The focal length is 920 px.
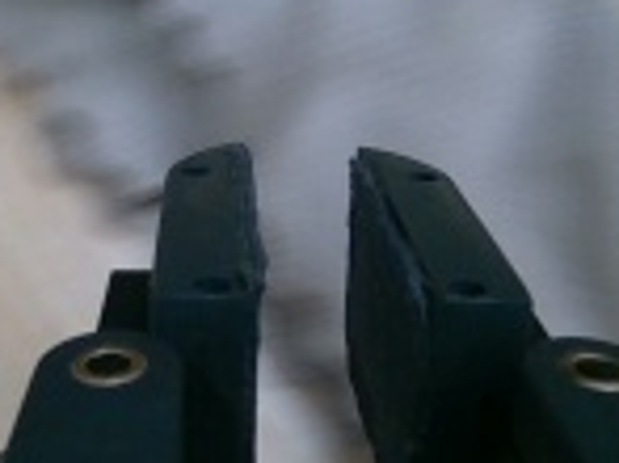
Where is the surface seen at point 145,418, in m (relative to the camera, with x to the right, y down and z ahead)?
(-0.012, 0.013, 0.064)

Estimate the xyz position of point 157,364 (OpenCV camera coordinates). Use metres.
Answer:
(-0.012, 0.010, 0.070)

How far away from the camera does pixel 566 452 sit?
6.6 cm

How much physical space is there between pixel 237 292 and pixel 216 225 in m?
0.012

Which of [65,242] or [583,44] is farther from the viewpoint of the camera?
[583,44]

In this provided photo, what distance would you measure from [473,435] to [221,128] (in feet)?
0.361

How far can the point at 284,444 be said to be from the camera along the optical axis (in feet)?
0.505

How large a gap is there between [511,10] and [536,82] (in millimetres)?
19

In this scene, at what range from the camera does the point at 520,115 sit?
19.3 centimetres

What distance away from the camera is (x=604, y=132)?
195 millimetres

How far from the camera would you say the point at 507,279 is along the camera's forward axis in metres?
0.079

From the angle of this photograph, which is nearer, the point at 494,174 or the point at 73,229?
the point at 73,229

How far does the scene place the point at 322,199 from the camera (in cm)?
17.5

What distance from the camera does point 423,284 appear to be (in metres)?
0.079

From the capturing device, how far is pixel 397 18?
19.6 centimetres

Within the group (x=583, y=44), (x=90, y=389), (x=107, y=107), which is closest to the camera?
(x=90, y=389)

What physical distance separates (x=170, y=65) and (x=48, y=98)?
0.083 feet

